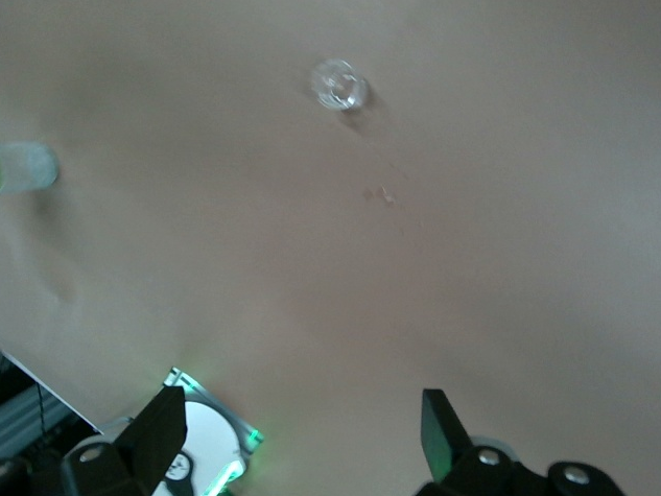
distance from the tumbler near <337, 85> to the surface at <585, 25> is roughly twenty-six centimetres
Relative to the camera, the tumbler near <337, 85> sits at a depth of forty-eight centimetres.
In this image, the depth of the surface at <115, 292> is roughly sixty-seven centimetres.
